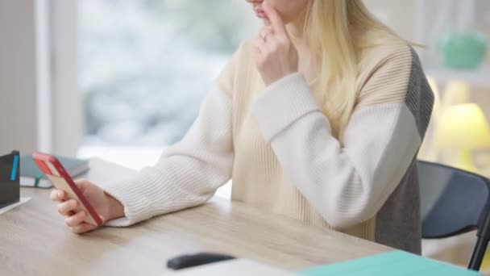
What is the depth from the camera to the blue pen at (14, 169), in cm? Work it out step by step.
Edges: (17, 154), (12, 181)
Physical size across the view ≈ 4.6 cm
Size in the image = √((17 − 12)² + (181 − 154)²) = 27 px
Focal length ≈ 1190 px
Distance = focal length × physical size ÷ size in the image = 1190 × 4.6 ÷ 27 = 202.7 cm
